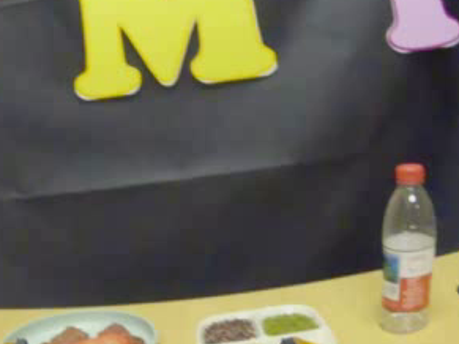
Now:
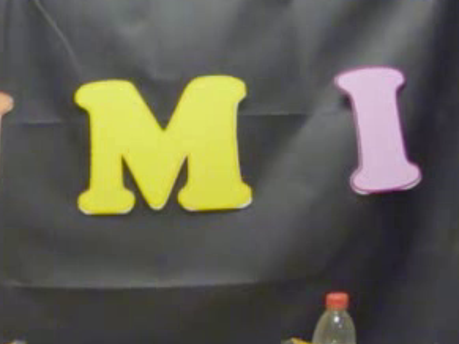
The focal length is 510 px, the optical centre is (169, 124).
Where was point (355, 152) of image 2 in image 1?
[388, 5]
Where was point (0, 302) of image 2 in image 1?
[0, 219]
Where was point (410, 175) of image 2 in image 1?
[452, 32]
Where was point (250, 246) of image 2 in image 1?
[281, 121]
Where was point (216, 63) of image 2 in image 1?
out of view
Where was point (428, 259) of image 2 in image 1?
out of view
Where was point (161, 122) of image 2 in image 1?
out of view
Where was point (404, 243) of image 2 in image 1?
[450, 112]
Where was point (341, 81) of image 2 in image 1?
out of view
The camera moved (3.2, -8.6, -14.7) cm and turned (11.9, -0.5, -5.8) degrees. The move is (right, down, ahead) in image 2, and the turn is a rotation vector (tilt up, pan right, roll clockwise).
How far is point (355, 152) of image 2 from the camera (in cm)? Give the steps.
In image 1: (388, 5)
Lens distortion: too large to triangulate
Estimated depth ≈ 104.1 cm
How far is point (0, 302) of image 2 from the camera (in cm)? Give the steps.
In image 1: (0, 219)
Lens distortion: too large to triangulate
Estimated depth ≈ 94.4 cm
